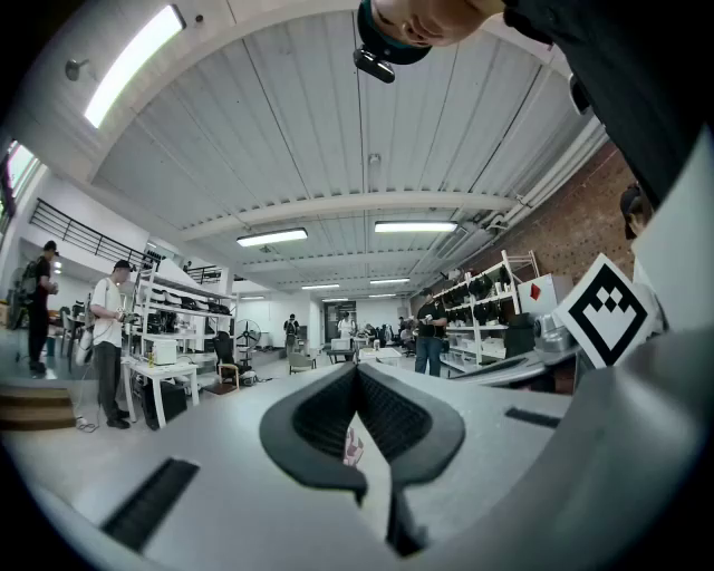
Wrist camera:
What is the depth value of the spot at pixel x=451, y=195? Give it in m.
1.99 metres
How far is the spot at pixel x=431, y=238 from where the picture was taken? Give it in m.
3.36 metres
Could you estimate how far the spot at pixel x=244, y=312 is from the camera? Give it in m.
5.11 metres
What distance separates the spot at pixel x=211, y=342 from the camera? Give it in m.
4.14 metres
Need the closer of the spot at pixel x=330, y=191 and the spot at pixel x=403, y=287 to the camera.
the spot at pixel x=330, y=191
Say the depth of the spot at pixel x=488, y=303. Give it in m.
2.25 metres
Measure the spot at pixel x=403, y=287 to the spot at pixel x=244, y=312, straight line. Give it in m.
5.32 metres
